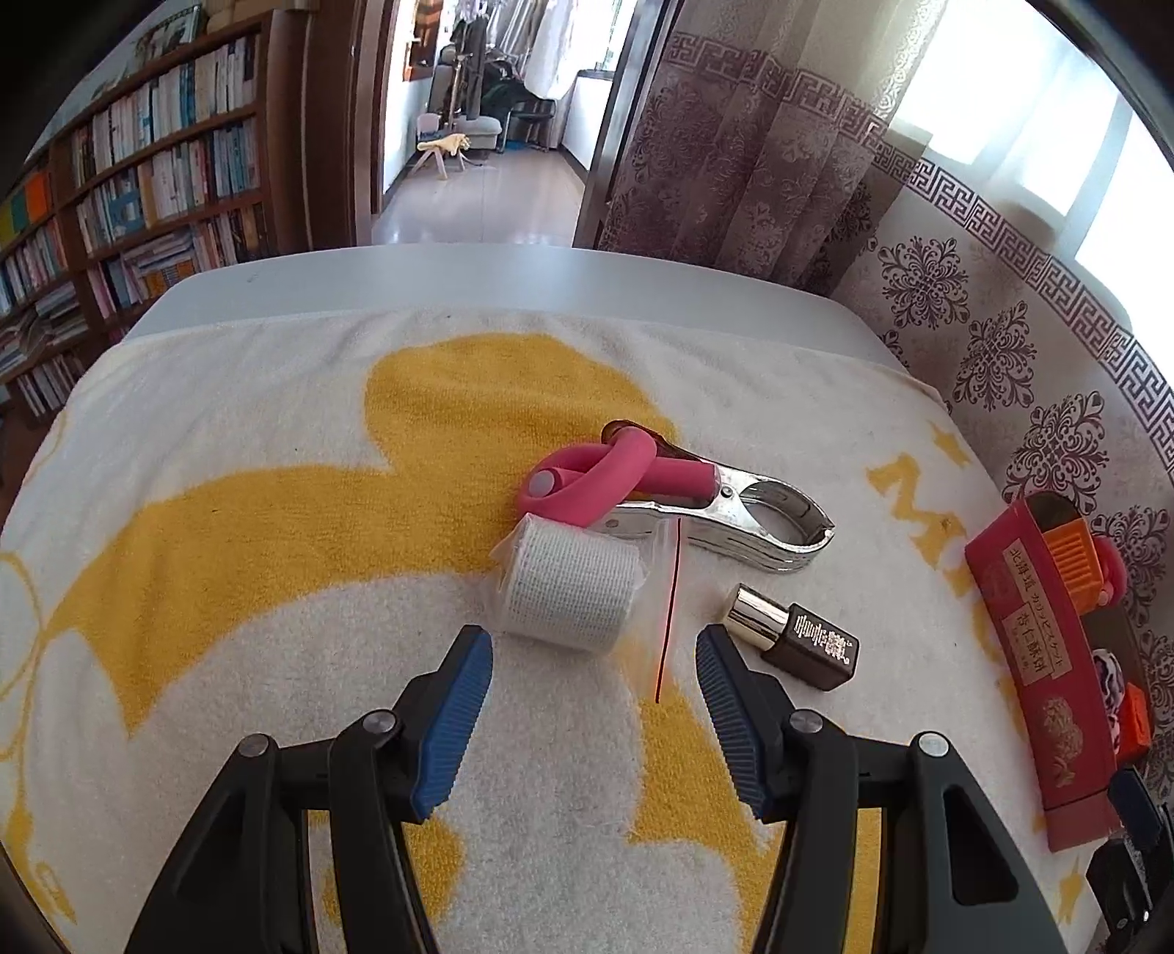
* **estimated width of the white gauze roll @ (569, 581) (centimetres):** 4
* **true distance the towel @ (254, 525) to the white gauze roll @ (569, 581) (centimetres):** 14
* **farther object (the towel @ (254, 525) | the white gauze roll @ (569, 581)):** towel
